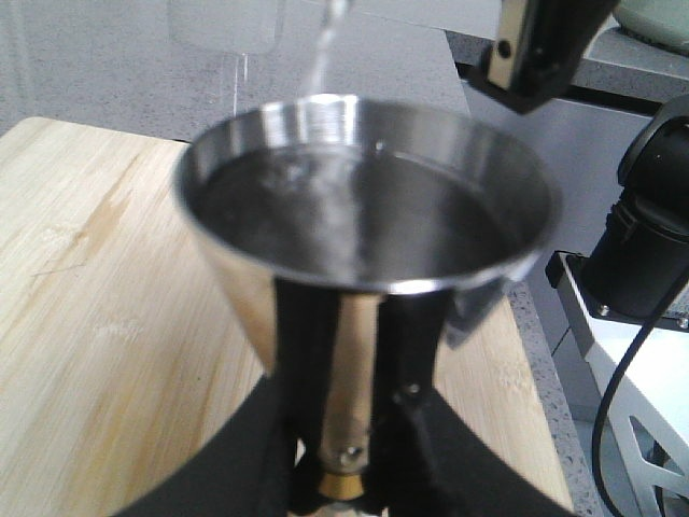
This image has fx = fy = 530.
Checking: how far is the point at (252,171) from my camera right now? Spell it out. thirteen centimetres
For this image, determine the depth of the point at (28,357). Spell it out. nineteen centimetres
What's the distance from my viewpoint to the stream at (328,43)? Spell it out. fifty-five centimetres
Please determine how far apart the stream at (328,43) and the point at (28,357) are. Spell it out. forty-five centimetres
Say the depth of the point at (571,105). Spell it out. seventy-nine centimetres
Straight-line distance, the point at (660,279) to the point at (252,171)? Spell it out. forty centimetres
